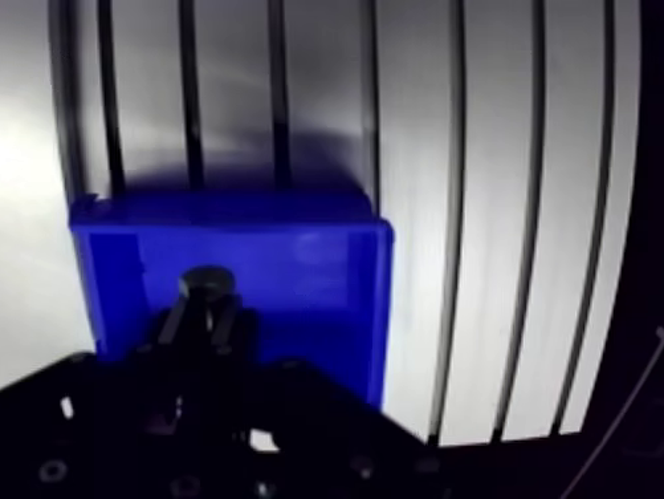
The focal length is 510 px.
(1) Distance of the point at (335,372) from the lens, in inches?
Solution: The point at (335,372) sits about 10.9 inches away.
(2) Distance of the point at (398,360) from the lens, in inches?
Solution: The point at (398,360) sits about 12.8 inches away.
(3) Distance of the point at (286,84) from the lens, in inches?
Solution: The point at (286,84) sits about 10.5 inches away.
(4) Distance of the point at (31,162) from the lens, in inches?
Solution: The point at (31,162) sits about 10.4 inches away.
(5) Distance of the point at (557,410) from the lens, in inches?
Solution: The point at (557,410) sits about 13.9 inches away.
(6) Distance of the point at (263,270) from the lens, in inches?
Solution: The point at (263,270) sits about 11.9 inches away.
